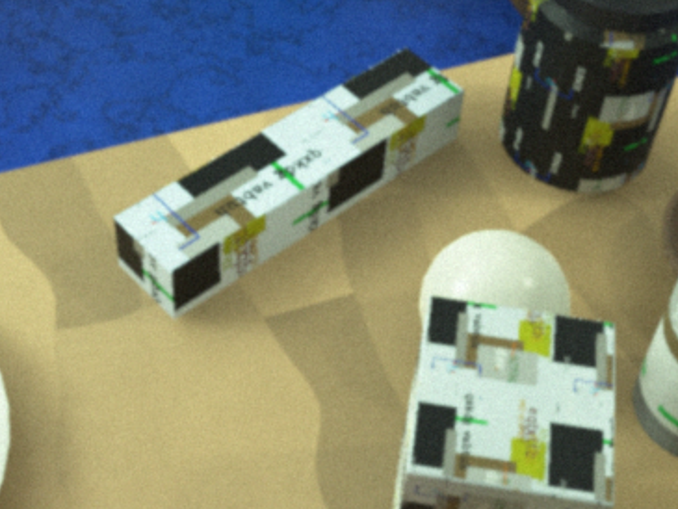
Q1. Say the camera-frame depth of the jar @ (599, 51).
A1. Approximately 57.5 centimetres.

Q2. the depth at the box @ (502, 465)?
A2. Depth: 42.6 centimetres.

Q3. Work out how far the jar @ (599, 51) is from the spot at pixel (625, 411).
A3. Approximately 16.5 centimetres.

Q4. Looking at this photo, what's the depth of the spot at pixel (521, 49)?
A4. It's 61.9 centimetres away.

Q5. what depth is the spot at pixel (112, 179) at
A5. It's roughly 64.1 centimetres from the lens.

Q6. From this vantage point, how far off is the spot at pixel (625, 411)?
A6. I'd estimate 57.0 centimetres.

